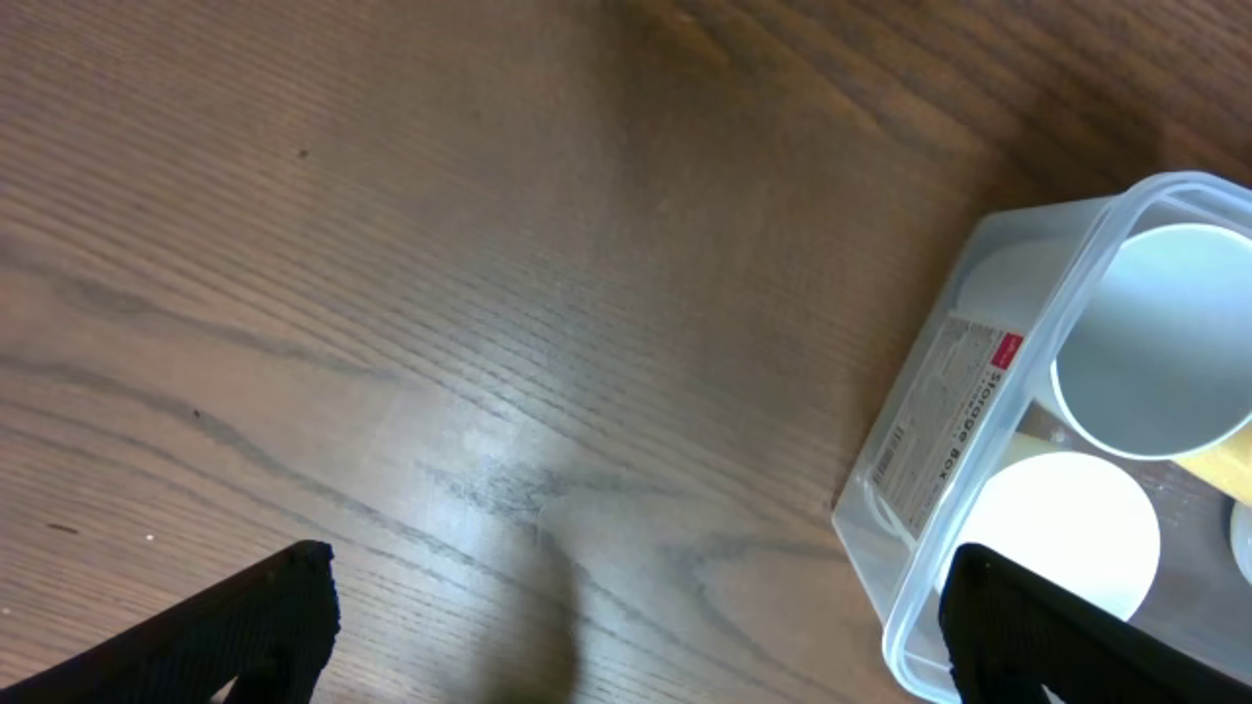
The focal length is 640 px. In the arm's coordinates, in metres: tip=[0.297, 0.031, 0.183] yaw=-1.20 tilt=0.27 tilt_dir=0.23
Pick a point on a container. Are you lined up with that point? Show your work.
Container: at (959, 407)
Spot straight below the gripper: (613, 346)
Gap right in the picture ~ 0.120 m
Gap up in the picture ~ -0.008 m
Picture right, in the arm's axes = (cos(yaw), sin(yaw)) = (cos(-1.20), sin(-1.20)) = (0.362, -0.932)
Picture up, in the arm's axes = (-sin(yaw), cos(yaw)) = (0.932, 0.362)
Move = gap right * picture right + gap up * picture up = 0.120 * (0.362, -0.932) + (-0.008) * (0.932, 0.362) = (0.036, -0.115) m
Target = tip + move = (0.297, 0.031) + (0.036, -0.115) = (0.333, -0.084) m
Distance to move = sqrt(0.036**2 + (-0.115)**2) = 0.121 m
Lined up (within 0.02 m)? 0.121 >= 0.02, so no
